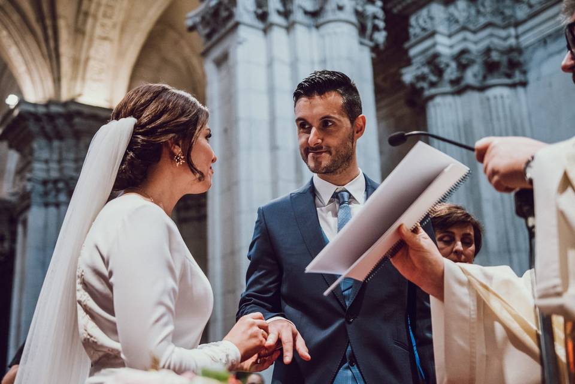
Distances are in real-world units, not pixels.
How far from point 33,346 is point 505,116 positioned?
7210 mm

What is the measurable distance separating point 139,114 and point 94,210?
371 millimetres

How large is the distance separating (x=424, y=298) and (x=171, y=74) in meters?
14.7

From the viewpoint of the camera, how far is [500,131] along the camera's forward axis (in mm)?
7602

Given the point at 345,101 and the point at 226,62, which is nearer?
the point at 345,101

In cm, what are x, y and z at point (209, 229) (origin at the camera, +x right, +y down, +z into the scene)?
(-76, 37, 534)

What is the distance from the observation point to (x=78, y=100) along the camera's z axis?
12.2 m

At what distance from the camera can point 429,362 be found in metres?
2.13

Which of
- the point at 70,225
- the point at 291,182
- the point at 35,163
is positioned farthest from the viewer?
the point at 35,163

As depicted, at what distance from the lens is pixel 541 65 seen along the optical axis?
7.52 m

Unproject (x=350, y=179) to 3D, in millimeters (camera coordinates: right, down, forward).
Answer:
(278, -57, 2408)

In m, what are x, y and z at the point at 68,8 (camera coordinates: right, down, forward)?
(-4.88, -4.08, 12.08)

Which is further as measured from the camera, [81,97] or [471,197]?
[81,97]

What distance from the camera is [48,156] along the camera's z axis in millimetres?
12047

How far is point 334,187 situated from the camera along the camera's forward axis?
2383 mm

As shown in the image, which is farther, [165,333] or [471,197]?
[471,197]

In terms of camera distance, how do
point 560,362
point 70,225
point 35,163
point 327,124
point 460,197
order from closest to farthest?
point 560,362 → point 70,225 → point 327,124 → point 460,197 → point 35,163

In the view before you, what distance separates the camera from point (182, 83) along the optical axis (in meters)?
15.6

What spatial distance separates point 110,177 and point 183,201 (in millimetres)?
13498

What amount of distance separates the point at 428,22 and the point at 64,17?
8174mm

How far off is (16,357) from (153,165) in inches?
119

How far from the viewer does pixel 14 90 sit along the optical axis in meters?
16.8

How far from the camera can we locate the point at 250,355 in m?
1.85
